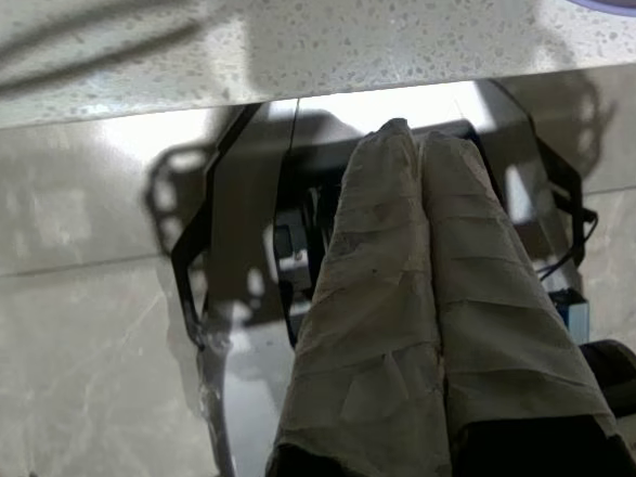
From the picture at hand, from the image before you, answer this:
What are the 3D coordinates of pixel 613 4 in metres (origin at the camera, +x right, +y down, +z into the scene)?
(0.120, -0.095, 0.276)

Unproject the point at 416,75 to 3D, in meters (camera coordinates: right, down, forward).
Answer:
(0.042, -0.070, 0.300)

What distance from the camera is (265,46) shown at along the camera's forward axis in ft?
0.943

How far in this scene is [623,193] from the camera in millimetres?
1200

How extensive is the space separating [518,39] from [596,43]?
0.037 meters

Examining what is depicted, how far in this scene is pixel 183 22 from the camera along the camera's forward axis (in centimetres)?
28.0

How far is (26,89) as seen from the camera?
280mm

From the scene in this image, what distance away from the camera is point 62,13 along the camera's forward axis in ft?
0.897

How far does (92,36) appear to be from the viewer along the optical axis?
0.910 ft

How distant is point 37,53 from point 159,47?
0.047 meters

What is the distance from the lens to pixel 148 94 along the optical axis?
0.942 feet

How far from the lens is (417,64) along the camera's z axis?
11.73 inches

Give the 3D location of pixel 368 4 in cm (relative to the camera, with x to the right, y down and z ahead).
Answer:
(2.1, -9.7, 28.8)

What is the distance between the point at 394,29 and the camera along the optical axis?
292 millimetres
